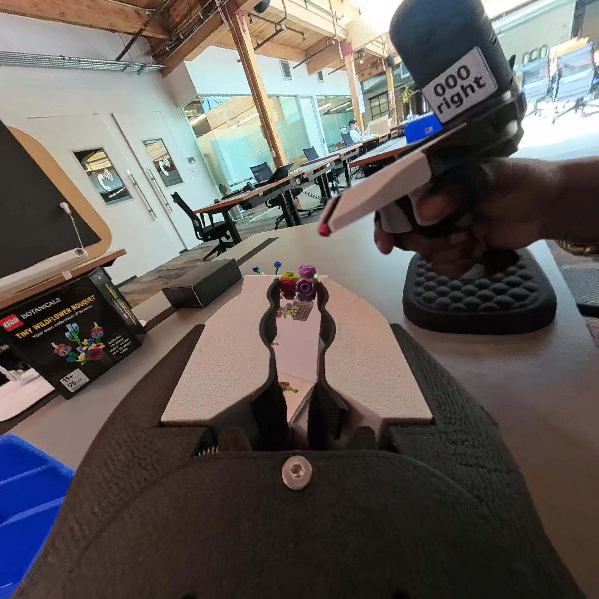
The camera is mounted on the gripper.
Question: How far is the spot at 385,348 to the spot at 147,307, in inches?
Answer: 25.0in or so.

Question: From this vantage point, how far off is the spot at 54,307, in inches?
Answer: Around 13.0in.

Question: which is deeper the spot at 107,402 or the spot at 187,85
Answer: That would be the spot at 187,85.

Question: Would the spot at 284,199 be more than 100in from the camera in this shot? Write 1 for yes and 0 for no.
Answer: 1

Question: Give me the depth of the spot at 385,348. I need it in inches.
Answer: About 3.3in from the camera.

